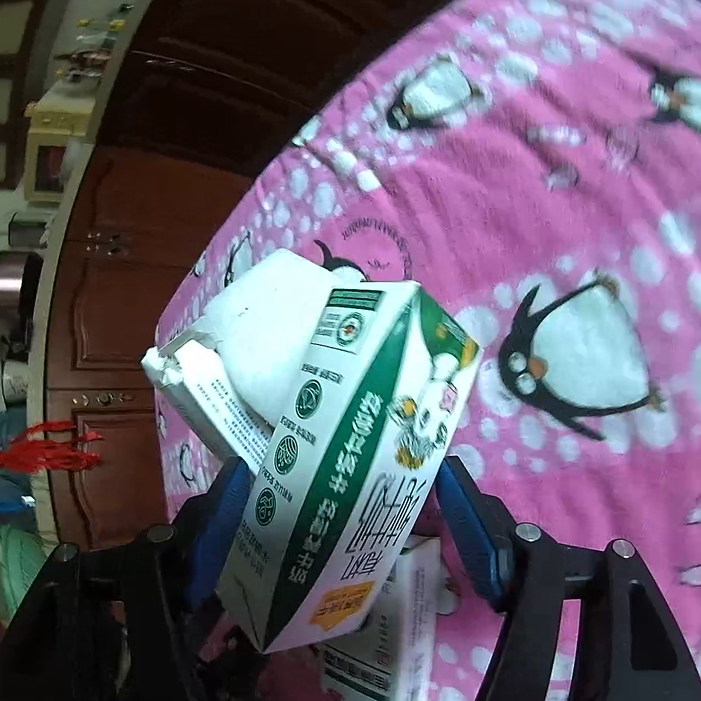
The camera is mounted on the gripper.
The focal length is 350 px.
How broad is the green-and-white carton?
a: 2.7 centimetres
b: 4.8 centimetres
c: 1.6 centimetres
b: 4.8 centimetres
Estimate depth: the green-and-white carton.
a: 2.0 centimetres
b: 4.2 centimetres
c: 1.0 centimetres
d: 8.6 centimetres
d: 8.6 centimetres
